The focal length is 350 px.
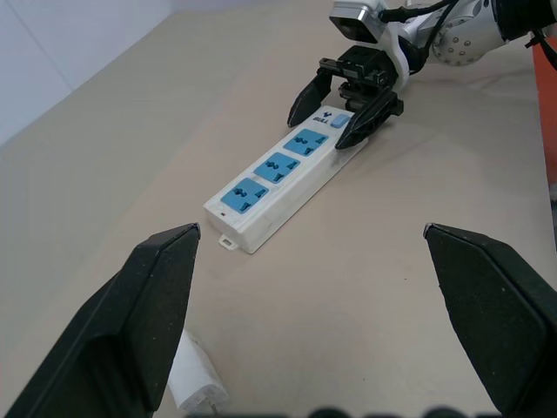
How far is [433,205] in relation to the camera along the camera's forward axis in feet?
0.929

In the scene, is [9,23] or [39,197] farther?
[9,23]

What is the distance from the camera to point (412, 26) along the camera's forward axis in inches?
13.15

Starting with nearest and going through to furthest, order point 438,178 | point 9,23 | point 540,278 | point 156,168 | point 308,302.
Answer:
1. point 540,278
2. point 308,302
3. point 438,178
4. point 156,168
5. point 9,23

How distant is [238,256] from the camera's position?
11.78 inches

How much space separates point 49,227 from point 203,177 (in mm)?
192

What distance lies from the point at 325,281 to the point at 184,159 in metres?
0.244

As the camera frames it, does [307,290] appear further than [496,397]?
Yes

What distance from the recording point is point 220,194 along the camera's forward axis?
0.311 metres

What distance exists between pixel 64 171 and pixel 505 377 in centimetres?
53.6

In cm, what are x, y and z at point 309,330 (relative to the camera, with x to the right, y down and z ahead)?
(2.1, 8.4, 24.0)

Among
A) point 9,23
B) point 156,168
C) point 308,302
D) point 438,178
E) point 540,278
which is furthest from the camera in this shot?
point 9,23

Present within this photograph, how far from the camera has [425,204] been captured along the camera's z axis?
0.939 feet

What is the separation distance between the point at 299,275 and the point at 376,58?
0.699 feet

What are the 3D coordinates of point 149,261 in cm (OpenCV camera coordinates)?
(-2.7, 1.1, 7.1)

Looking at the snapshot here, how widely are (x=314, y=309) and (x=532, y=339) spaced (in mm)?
195

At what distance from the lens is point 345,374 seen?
8.49 inches

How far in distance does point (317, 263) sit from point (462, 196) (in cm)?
13.2

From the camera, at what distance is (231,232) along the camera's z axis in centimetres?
29.1

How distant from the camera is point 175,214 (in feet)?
1.162

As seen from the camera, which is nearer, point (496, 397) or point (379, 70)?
point (496, 397)

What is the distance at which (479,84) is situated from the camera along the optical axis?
0.366m

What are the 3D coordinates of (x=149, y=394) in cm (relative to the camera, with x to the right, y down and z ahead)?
(-2.6, 3.7, 6.7)
